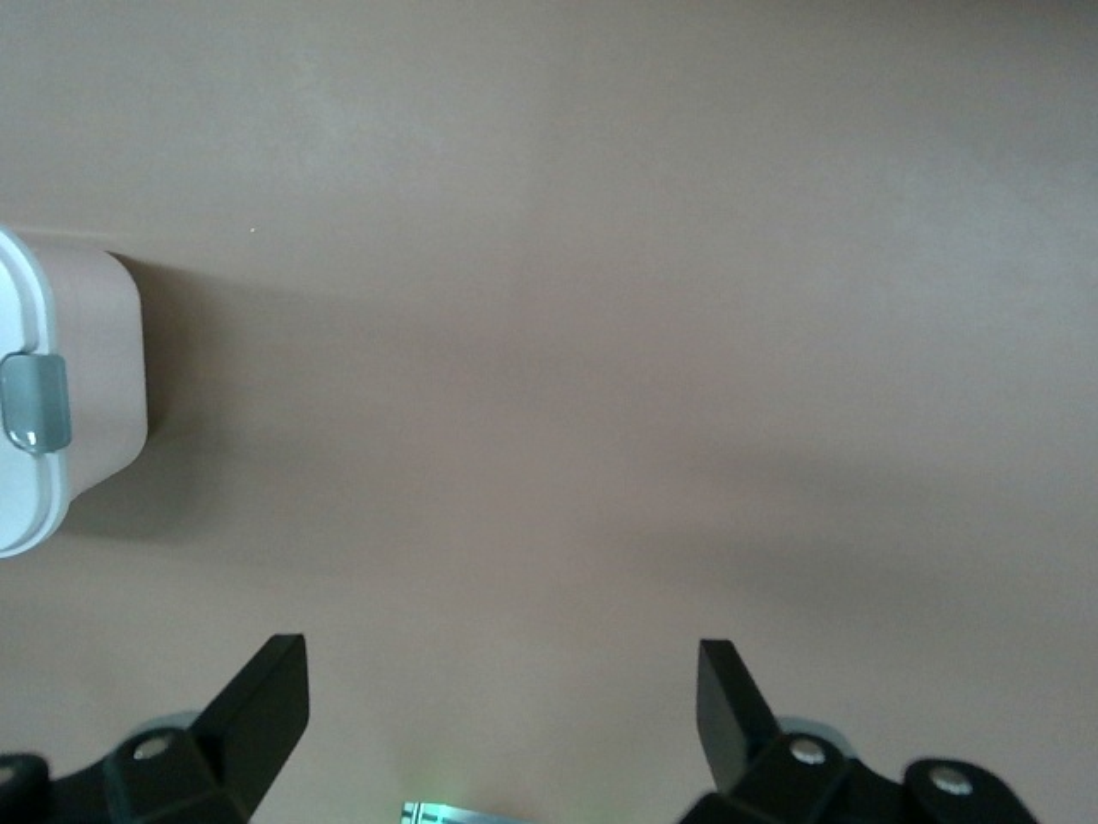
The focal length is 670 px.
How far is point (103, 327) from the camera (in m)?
0.496
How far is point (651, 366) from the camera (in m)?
0.560
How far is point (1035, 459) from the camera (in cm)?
56.4
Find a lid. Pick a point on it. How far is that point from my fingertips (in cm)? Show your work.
Where the fingertips would meet: at (509, 656), depth ≈ 16.4 cm
Lid: at (36, 436), depth ≈ 41.1 cm
Ahead = object depth - fingertip depth = 41.1 - 16.4 = 24.7 cm
Right of the fingertips ≈ -31.2 cm
Down from the fingertips ≈ -4.6 cm
Distance = √(ahead² + right² + down²) = √(24.7² + (-31.2)² + (-4.6)²) = 40.1 cm
